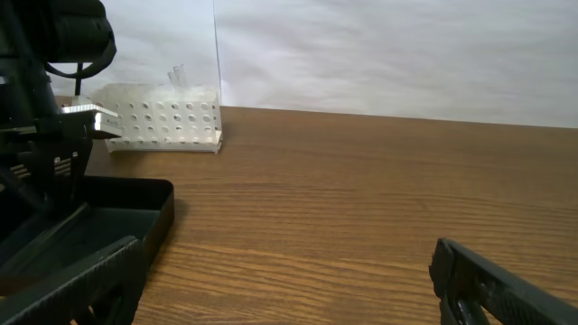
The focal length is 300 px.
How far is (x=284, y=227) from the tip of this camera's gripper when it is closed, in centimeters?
24.9

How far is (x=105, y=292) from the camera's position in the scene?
0.080 meters

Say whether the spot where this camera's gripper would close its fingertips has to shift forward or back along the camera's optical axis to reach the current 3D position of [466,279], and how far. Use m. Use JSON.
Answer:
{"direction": "back", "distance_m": 0.019}

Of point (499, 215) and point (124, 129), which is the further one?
point (124, 129)

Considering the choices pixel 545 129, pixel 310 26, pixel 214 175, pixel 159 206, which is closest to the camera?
pixel 159 206

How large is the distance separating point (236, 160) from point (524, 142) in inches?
20.58

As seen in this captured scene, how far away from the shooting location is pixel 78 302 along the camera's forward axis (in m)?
0.070

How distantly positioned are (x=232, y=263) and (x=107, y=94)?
0.335 metres

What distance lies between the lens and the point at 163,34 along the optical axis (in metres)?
0.579

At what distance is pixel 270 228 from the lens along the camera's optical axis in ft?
1.124

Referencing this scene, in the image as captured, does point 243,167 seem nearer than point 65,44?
No

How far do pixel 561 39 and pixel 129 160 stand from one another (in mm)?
747

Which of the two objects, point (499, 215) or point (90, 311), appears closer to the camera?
point (90, 311)

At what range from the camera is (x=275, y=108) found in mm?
636

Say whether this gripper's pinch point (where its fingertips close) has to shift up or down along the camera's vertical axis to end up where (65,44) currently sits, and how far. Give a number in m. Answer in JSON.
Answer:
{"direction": "up", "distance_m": 0.149}

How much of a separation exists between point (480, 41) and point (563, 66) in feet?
0.526

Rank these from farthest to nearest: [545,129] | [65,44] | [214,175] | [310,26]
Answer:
[545,129], [310,26], [214,175], [65,44]

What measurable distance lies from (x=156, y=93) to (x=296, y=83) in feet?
0.894

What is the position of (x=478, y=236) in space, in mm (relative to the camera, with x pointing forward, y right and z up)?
(340, 221, -82)

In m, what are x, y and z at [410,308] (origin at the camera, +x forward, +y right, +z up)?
(0.263, 0.110, -0.128)

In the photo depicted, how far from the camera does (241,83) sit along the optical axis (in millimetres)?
617

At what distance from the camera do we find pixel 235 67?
0.600 metres

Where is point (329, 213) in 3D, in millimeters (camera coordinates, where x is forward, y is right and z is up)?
(366, 51, -59)

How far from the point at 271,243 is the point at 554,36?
23.39 inches

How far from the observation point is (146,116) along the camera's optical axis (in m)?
0.454

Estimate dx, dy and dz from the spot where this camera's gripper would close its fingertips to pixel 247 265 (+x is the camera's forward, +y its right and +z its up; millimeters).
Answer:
(199, -41, -71)

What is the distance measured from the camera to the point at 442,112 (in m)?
0.603
